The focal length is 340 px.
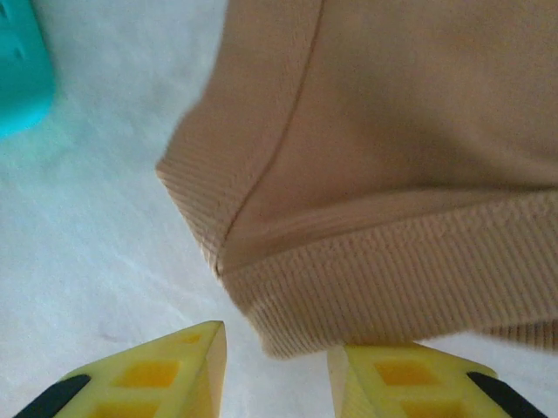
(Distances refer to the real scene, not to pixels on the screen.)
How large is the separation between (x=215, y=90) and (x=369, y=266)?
0.223 ft

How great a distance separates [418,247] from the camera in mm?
77

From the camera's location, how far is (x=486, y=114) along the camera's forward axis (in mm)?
84

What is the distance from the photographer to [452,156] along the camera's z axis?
0.288 feet

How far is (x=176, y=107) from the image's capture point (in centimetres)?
10.9

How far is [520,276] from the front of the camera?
0.07 meters

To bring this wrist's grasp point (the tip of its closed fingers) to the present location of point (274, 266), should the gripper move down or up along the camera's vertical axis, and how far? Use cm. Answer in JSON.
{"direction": "up", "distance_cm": 2.2}

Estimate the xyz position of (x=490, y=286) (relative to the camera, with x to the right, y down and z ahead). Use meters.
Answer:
(0.047, 0.017, 0.073)

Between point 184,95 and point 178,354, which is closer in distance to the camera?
point 178,354

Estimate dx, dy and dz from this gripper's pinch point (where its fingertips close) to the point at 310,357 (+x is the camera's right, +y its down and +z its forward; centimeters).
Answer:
(1.3, 1.9, 3.2)

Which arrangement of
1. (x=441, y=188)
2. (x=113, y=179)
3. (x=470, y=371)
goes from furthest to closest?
(x=113, y=179)
(x=441, y=188)
(x=470, y=371)

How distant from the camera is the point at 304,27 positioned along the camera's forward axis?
0.09 metres

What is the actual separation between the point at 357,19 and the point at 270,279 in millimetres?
69

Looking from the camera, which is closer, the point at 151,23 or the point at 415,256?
the point at 415,256

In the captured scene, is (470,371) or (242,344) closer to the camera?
(470,371)

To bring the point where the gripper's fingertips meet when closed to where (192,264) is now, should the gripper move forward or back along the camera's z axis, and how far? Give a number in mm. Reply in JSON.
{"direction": "forward", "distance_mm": 35}

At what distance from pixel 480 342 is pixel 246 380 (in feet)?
0.29

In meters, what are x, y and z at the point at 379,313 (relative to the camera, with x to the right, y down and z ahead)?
(0.024, 0.023, 0.077)

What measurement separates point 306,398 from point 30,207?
140 millimetres

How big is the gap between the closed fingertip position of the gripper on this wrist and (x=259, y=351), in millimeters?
44

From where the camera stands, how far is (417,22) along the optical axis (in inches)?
3.24

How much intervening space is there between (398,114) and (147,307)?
12.0cm

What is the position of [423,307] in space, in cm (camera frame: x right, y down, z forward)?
(3.3, 2.2, 7.5)

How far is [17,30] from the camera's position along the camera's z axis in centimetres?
10.1

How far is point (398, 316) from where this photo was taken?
7.6cm

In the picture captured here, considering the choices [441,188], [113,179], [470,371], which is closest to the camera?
[470,371]

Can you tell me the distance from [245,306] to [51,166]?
0.10m
